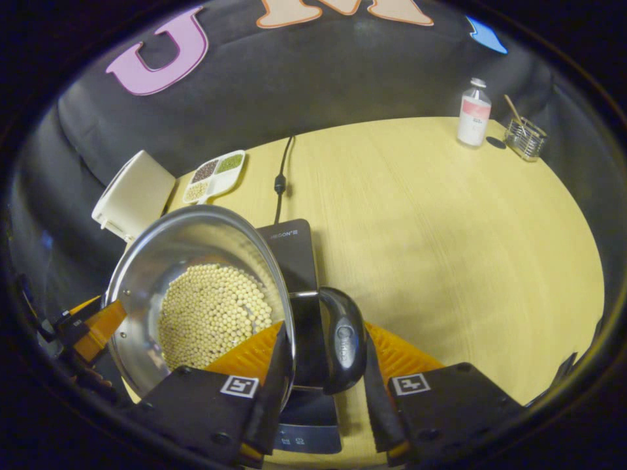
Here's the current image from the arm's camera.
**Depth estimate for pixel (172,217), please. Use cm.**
18.6cm

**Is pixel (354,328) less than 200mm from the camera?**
yes

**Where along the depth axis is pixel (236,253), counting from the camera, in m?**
0.194m

